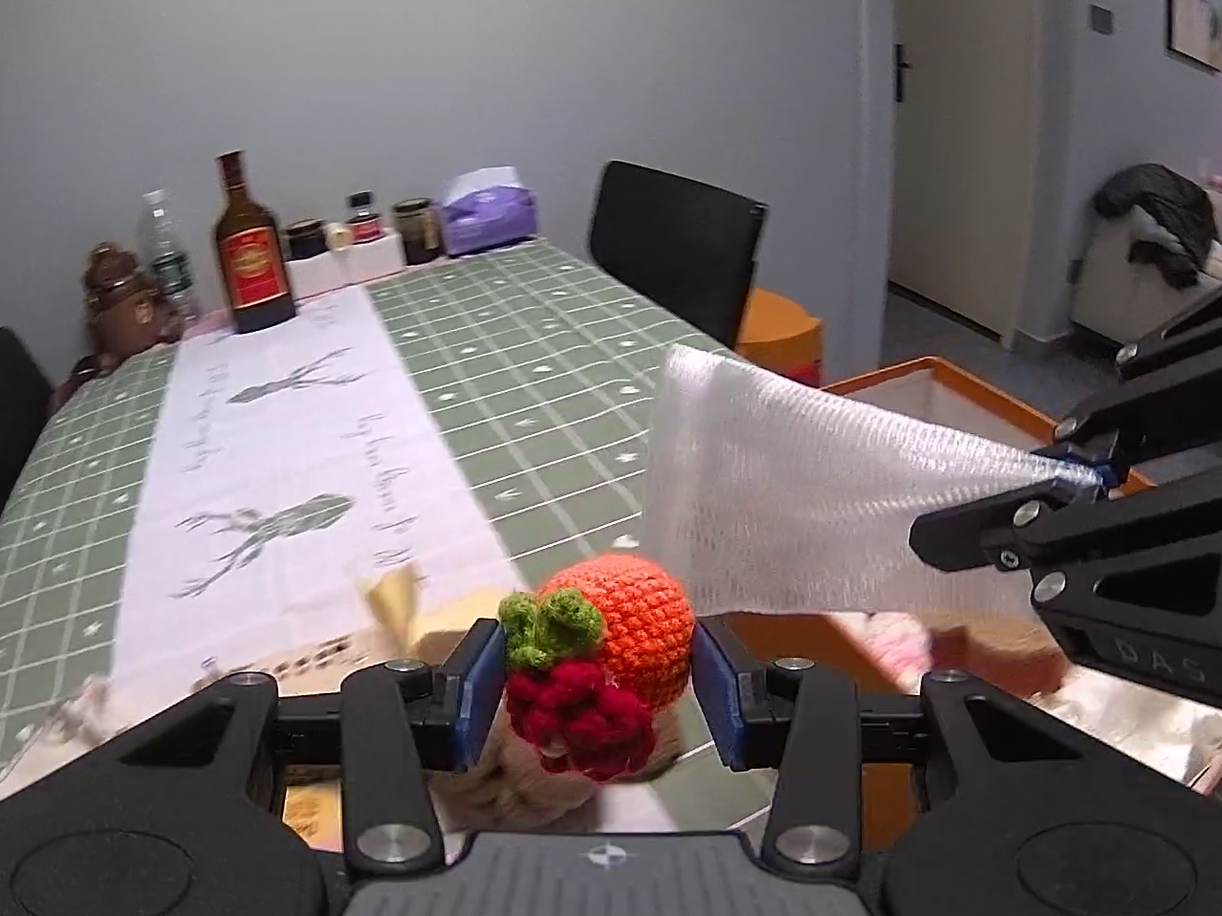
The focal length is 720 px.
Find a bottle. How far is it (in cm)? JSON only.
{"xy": [250, 258], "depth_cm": 85.9}
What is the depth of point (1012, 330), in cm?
228.3
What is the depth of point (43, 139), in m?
0.748
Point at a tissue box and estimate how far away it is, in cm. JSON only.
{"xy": [489, 214], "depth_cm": 106.5}
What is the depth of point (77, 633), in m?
0.418
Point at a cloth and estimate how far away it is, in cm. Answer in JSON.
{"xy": [784, 496], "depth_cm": 20.0}
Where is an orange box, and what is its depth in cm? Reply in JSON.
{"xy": [986, 402], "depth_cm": 39.4}
